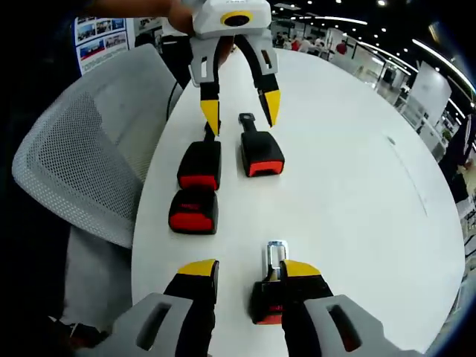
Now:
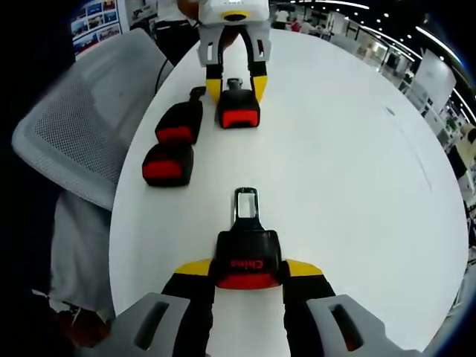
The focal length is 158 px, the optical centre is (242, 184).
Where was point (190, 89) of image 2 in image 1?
[203, 123]
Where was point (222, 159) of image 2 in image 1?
[247, 208]
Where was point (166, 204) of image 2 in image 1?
[193, 253]
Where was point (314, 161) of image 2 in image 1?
[330, 207]
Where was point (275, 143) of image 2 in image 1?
[296, 191]
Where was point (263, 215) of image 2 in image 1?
hidden
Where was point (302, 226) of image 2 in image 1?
[319, 270]
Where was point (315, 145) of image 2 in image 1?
[331, 191]
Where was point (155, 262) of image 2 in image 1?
hidden
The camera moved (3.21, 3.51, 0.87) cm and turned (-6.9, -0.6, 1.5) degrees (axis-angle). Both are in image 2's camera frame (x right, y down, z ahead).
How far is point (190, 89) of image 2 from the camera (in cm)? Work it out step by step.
Same point in image 1: (203, 123)
Lens distortion: too large to triangulate
Depth by eye ≈ 26.4 cm
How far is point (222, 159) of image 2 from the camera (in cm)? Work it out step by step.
Same point in image 1: (247, 208)
Lens distortion: small
Without the rotation = (247, 208) rotated by (6.9, 0.6, -1.5) degrees = (249, 189)
Parallax in y = 189 - 159 = 30 px
Pixels from centre = 189 - 184 = 5 px
Depth = (focal length × move down - pixels from centre × move ahead) / parallax = (158 × 3.51 - 5 × 0.87) / 30 = (554.58 - 4.35) / 30 = 550.23 / 30 = 18.3 cm
